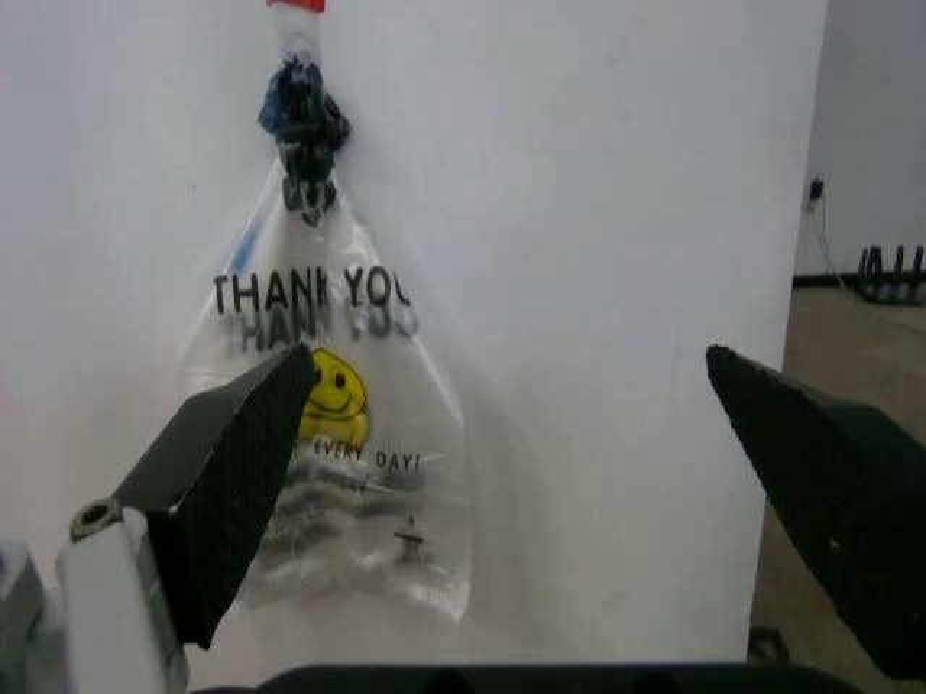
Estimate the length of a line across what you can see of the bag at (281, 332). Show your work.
Physical size ~ 25.1 cm
Edges: (183, 358), (414, 298)
Size in pixels = sqrt((414 - 183)**2 + (358 - 298)**2) = 239 px
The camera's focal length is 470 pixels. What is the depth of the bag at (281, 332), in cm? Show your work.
Distance = focal length * physical size / size in pixels = 470 * 25.1 / 239 = 49.4 cm
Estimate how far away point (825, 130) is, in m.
2.357
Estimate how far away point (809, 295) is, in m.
2.543
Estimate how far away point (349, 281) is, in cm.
47.6
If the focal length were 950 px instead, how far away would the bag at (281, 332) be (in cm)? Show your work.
Distance = focal length * physical size / size in pixels = 950 * 25.1 / 239 = 99.8 cm
